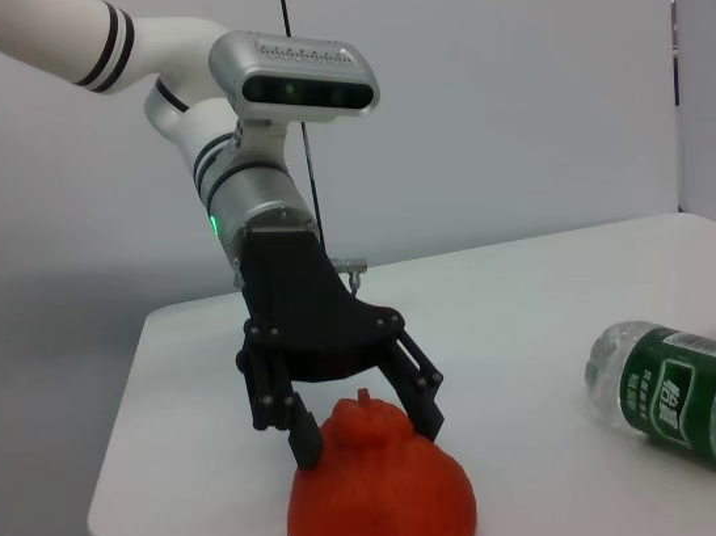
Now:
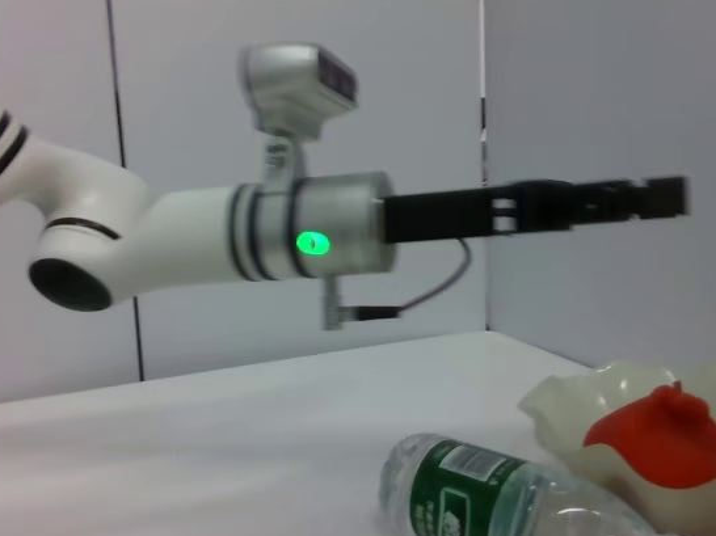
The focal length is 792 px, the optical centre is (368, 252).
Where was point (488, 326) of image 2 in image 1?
[681, 208]
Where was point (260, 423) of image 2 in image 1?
[443, 316]
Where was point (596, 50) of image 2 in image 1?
out of view
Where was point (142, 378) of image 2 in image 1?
hidden
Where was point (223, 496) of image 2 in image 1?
hidden
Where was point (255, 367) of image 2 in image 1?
[433, 260]
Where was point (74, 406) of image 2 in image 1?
hidden
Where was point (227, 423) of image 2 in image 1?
[411, 316]
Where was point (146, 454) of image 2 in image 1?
hidden
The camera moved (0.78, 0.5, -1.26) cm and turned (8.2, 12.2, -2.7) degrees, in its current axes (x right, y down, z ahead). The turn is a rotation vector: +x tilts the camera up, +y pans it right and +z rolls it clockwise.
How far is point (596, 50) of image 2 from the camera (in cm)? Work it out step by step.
In image 1: out of view, so can't triangulate
Estimated depth ≈ 73.7 cm
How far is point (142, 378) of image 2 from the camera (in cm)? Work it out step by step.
In image 1: hidden, so can't triangulate
Estimated depth ≈ 84.9 cm
